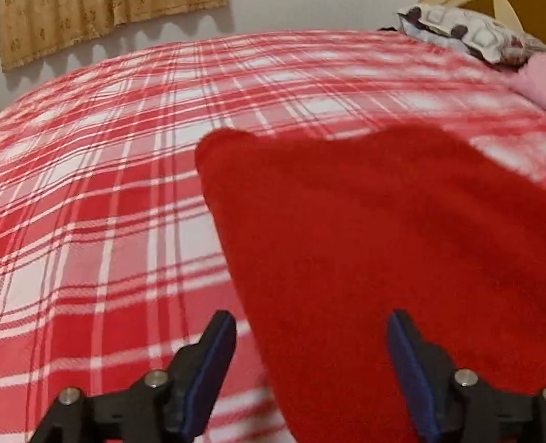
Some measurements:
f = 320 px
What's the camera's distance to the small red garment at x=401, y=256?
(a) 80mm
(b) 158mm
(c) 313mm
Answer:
(b)
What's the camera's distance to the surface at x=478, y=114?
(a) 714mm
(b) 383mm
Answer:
(b)
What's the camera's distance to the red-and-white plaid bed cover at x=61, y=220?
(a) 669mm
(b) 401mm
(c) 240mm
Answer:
(c)
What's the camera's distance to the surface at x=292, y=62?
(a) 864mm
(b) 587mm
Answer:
(b)
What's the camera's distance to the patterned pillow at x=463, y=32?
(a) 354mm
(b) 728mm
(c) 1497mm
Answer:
(b)
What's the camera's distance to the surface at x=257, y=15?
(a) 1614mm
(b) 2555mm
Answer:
(a)
